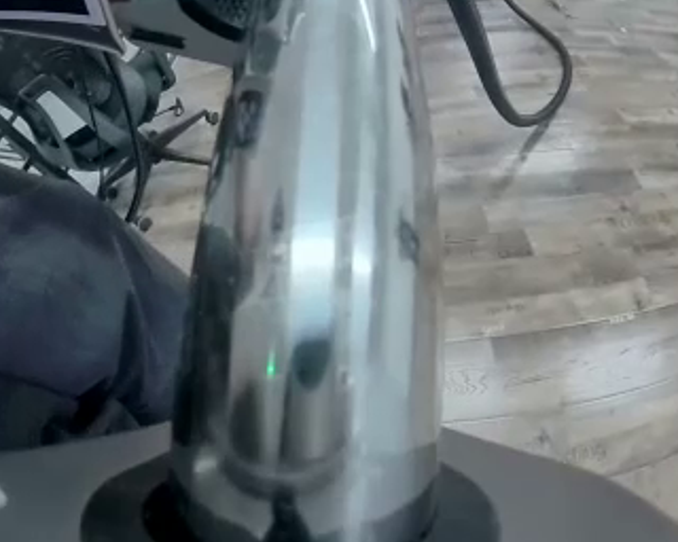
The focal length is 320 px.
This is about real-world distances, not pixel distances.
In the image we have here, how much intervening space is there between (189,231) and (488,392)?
1.102 metres

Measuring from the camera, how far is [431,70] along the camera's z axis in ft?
4.185

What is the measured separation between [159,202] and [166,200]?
0.033 m

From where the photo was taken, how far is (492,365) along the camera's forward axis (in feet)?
2.537

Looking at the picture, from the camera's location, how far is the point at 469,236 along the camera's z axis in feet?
3.040

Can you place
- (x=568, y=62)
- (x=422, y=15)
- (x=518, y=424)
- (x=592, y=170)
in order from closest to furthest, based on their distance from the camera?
(x=518, y=424) → (x=592, y=170) → (x=568, y=62) → (x=422, y=15)

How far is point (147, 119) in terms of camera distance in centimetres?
90.6

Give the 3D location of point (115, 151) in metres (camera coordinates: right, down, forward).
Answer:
(-0.727, -0.391, 0.871)

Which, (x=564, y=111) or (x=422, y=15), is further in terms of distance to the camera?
(x=422, y=15)

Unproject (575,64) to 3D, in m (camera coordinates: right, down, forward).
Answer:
(1.102, -0.911, 1.157)

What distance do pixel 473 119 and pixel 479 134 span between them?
0.277 ft

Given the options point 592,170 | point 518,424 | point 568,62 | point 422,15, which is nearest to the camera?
point 518,424

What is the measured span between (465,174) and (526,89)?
563 mm

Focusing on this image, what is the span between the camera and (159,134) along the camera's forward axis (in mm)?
1192

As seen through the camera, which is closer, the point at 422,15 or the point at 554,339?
the point at 554,339

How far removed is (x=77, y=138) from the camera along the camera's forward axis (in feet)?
2.608

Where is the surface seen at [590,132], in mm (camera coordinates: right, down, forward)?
(944, -495, 998)

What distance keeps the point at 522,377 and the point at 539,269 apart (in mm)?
302

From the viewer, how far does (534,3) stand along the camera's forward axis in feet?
4.673

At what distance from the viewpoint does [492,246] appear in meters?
0.900

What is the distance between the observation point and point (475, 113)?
112.4 cm

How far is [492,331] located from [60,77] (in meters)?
1.398

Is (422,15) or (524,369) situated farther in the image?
(422,15)
